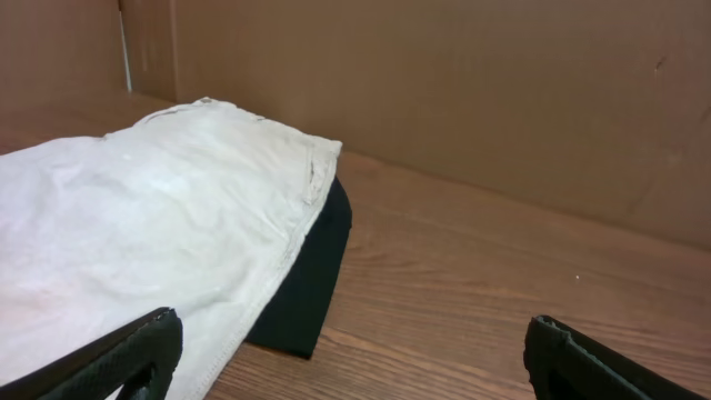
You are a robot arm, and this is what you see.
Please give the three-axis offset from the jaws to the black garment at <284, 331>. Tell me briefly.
You'd move 5.7cm left, 14.5cm down and 13.9cm forward.
